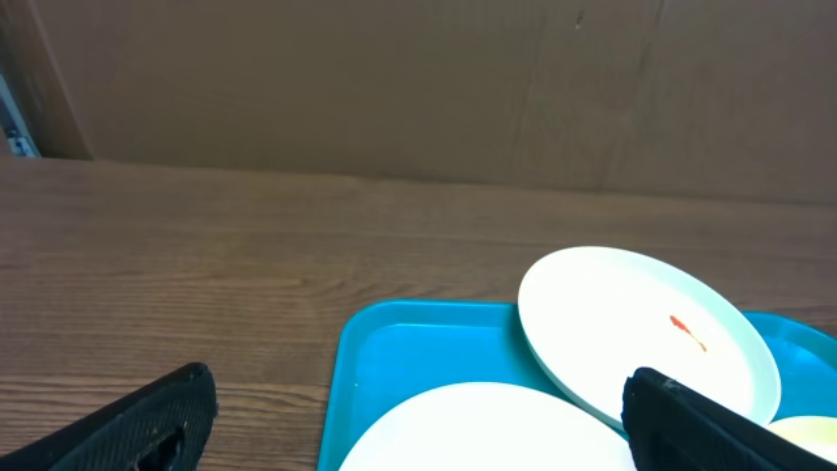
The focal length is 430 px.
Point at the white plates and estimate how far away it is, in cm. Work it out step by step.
Location: (484, 432)
Endpoints: (370, 426), (608, 426)
Span in the image = 608 - 370 = 238 px
Physical span ≈ 14.1 cm
Depth = focal length × physical span / span in the image = 430 × 14.1 / 238 = 25.5 cm
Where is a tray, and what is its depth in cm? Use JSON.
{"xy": [391, 353], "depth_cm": 31.9}
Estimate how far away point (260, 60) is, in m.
0.548
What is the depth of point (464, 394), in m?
0.270
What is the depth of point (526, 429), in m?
0.262
